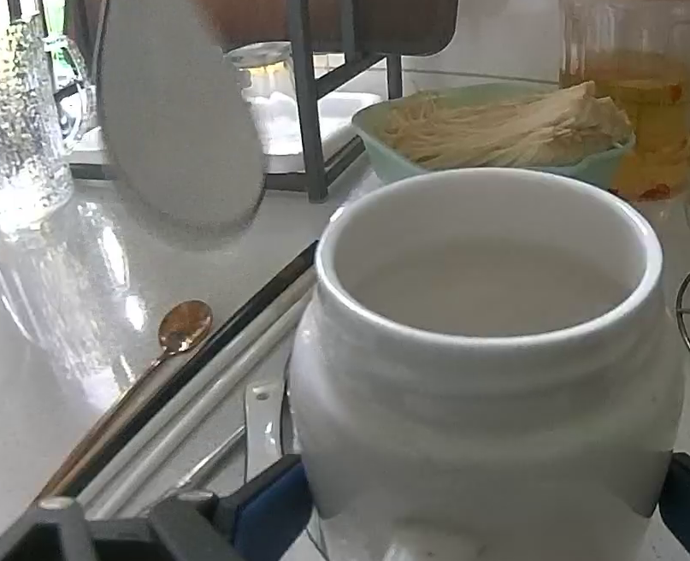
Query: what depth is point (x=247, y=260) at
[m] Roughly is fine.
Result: Approximately 0.38 m.
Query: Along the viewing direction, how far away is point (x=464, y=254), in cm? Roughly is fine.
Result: It's about 13 cm away.
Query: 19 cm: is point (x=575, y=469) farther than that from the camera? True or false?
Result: False
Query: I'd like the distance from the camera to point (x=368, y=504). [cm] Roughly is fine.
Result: Around 10 cm.
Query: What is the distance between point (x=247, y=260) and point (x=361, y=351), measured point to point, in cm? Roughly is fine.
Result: About 29 cm, straight-line.
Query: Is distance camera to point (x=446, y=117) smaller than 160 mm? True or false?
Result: False
